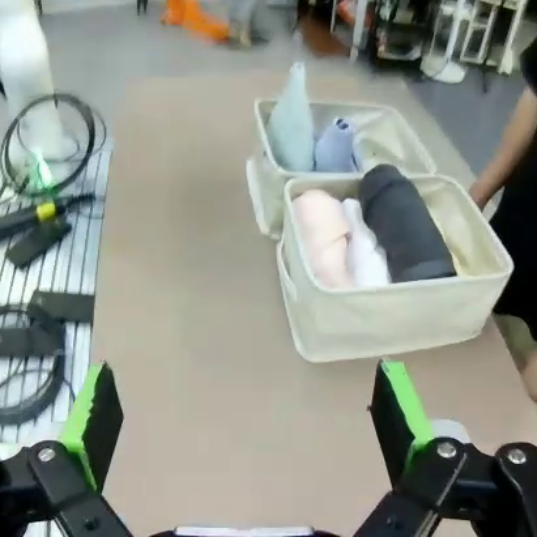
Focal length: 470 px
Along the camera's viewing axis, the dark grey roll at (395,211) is 60.4 centimetres out.
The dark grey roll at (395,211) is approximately 7.6 centimetres in width.
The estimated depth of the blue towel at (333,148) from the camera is 74.6 centimetres.
